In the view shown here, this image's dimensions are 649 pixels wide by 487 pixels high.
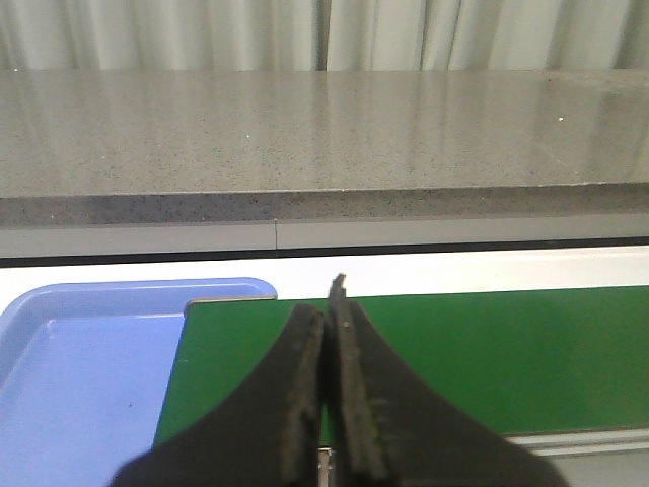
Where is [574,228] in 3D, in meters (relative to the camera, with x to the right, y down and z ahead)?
(0.314, 0.007, 0.635)

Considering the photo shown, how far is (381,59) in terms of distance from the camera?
1.117 metres

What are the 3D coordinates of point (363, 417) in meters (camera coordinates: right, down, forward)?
(0.005, 0.025, 0.065)

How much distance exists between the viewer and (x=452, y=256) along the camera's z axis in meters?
0.630

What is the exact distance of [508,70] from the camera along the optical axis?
1141 millimetres

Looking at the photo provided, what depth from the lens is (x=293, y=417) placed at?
2.57 inches

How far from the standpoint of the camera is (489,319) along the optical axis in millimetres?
411

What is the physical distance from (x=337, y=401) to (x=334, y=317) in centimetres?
1.7

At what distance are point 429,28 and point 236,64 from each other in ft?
1.406

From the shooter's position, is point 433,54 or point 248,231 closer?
point 248,231

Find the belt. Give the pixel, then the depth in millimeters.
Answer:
(457, 356), 376 millimeters

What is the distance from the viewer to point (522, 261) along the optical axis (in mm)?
624

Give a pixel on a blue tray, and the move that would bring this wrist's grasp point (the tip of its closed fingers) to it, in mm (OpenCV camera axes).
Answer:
[80, 374], offset (-214, 100, 326)

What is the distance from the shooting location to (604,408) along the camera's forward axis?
0.332 metres

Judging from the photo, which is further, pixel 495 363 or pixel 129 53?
pixel 129 53

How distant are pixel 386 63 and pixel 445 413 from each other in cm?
113.0

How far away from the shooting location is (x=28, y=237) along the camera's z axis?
0.573 metres

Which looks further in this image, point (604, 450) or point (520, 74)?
point (520, 74)

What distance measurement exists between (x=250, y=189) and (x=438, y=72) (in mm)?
703
